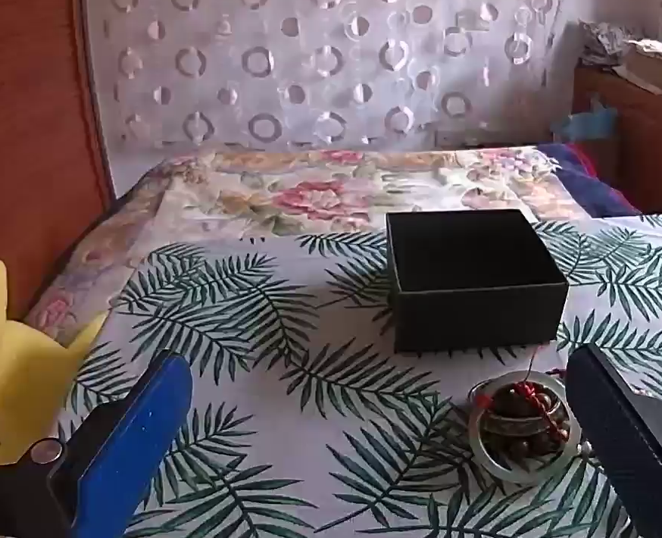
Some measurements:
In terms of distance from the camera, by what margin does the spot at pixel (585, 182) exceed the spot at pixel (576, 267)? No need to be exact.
The extra depth of the spot at pixel (585, 182) over the spot at pixel (576, 267) is 83 centimeters.

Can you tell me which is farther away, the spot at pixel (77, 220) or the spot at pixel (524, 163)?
Comparing the spot at pixel (524, 163) and the spot at pixel (77, 220), the more distant object is the spot at pixel (524, 163).

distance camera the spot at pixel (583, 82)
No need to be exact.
From where the picture was taken, the spot at pixel (583, 82) is about 192 centimeters away.

